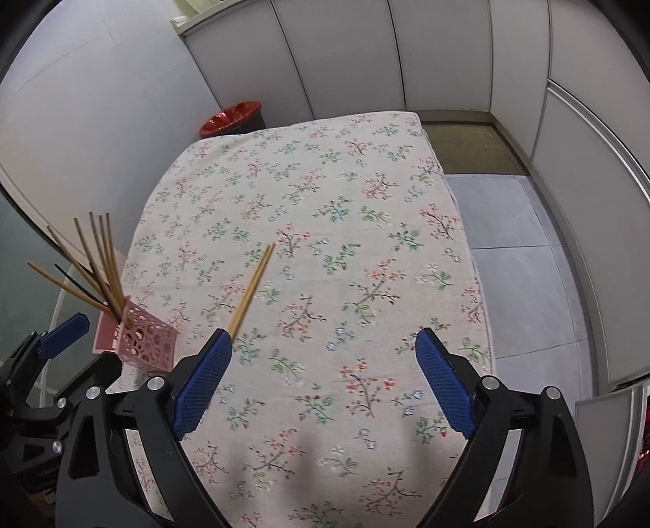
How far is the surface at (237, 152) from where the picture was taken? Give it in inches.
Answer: 19.9
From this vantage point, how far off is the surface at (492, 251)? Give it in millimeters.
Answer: 563
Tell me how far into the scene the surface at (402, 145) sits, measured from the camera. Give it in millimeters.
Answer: 378
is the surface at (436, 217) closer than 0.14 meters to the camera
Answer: no
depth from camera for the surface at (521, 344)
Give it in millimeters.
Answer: 428
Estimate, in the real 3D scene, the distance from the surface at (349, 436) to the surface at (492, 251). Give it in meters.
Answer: 0.598
